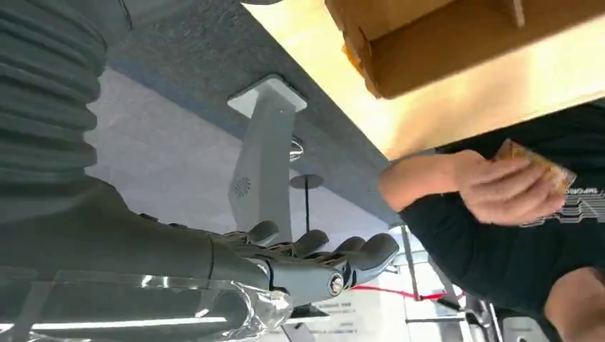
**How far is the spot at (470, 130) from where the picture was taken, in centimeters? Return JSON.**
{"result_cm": 56.0}

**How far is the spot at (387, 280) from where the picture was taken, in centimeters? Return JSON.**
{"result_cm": 612.0}

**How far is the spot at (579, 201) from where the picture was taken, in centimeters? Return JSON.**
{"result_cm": 69.5}

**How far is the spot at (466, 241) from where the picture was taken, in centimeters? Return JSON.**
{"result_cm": 69.9}

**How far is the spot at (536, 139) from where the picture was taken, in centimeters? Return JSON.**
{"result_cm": 69.5}

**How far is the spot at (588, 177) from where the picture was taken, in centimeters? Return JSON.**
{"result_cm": 69.5}

